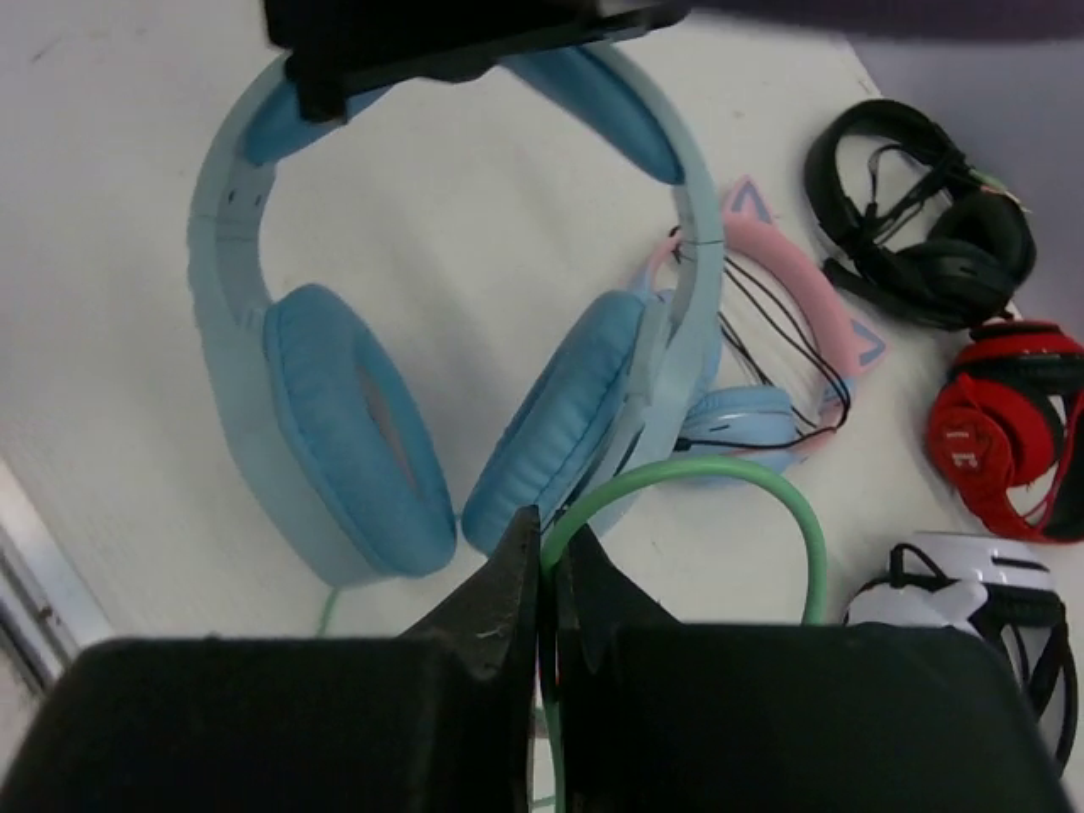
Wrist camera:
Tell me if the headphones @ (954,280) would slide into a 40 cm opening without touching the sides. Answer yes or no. Yes
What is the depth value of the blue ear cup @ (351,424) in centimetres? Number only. 21.2
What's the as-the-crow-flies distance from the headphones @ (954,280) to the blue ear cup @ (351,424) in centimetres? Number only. 46.3
